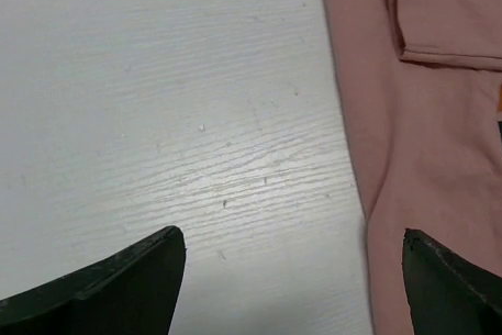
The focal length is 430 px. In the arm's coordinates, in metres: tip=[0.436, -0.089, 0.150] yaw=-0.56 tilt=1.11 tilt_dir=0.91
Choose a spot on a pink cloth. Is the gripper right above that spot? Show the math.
Pink cloth: pixel (443, 9)
Spot straight below the gripper: (258, 258)
Error right in the image ≈ 0.125 m
Error up in the image ≈ 0.179 m
Image right, in the arm's axes = (cos(yaw), sin(yaw)) = (cos(-0.56), sin(-0.56)) = (0.847, -0.531)
Image up, in the arm's axes = (-sin(yaw), cos(yaw)) = (0.531, 0.847)
Move = error right × image right + error up × image up = 0.125 × (0.847, -0.531) + 0.179 × (0.531, 0.847) = (0.201, 0.085) m
Target = tip + move = (0.436, -0.089) + (0.201, 0.085) = (0.637, -0.004) m
Distance to move = √(0.201² + 0.085²) = 0.218 m
Lined up (within 0.02 m)? 0.218 ≥ 0.02, so no
